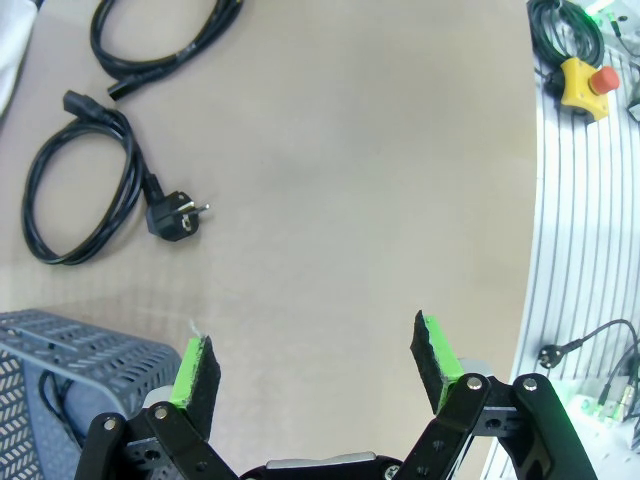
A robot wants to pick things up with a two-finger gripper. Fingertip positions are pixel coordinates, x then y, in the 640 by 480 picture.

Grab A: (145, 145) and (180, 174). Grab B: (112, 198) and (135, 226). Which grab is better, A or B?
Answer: B

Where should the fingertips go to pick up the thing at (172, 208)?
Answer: [[102, 209], [133, 240]]

